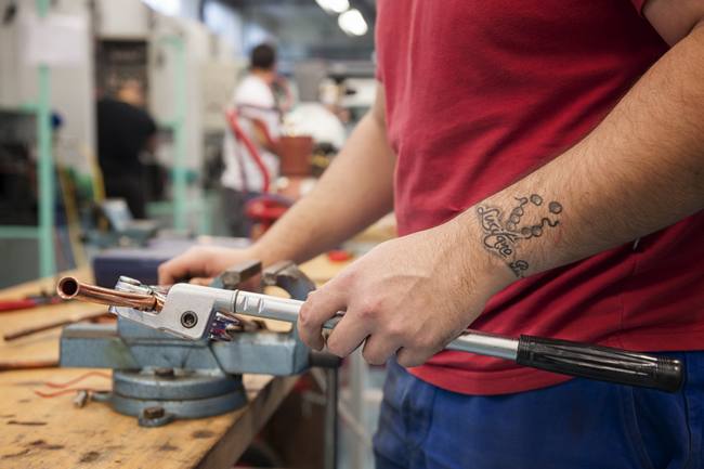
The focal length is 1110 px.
Q: camera to the copper pipe near 106,296 distance pls
Measure in millimeters.
A: 789 millimeters
Q: Camera-wise, the bench vise near 190,357 or the black rubber handle grip near 600,362, which is closer?
A: The black rubber handle grip
Q: Check which is bigger: the black rubber handle grip near 600,362 or the hand tool on bench near 231,303.
A: The hand tool on bench
Q: How far away from the viewer does the hand tool on bench near 231,303 sit? Measure in millimeters.
A: 810 millimeters
Q: Roughly how far is the bench vise near 190,357 from the hand tool on bench near 231,303 in the actual scene? Measure in millimeters.
A: 137 millimeters
